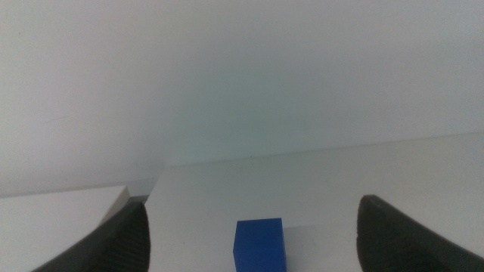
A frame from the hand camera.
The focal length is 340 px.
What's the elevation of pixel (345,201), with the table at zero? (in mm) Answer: approximately 0 mm
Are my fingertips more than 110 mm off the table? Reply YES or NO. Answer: YES
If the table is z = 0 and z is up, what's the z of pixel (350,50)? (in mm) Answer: approximately 177 mm
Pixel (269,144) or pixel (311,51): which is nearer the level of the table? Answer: pixel (269,144)
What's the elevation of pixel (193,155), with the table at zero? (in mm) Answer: approximately 17 mm
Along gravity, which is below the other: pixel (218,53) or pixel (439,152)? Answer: pixel (439,152)
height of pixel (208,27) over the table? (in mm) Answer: approximately 244 mm
